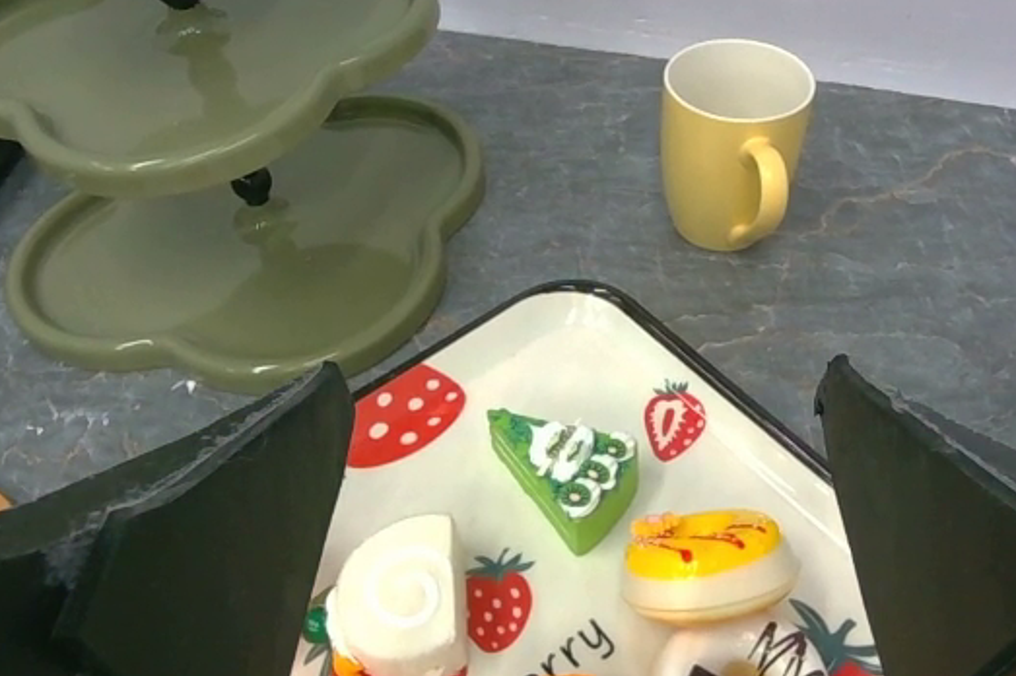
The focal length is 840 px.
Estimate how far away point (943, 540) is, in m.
0.098
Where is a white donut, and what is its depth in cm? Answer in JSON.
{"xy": [752, 649], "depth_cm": 30.7}
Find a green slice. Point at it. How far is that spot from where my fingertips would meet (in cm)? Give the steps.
Where the fingertips would meet: pixel (583, 383), depth ≈ 15.0 cm
Green slice: pixel (570, 461), depth ≈ 35.7 cm
Ahead = object depth - fingertip depth = 35.7 - 15.0 = 20.7 cm
Right of the fingertips ≈ -0.8 cm
Down from the fingertips ≈ 5.7 cm
Distance = √(ahead² + right² + down²) = √(20.7² + (-0.8)² + 5.7²) = 21.5 cm
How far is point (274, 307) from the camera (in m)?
0.463
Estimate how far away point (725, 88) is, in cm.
47.5
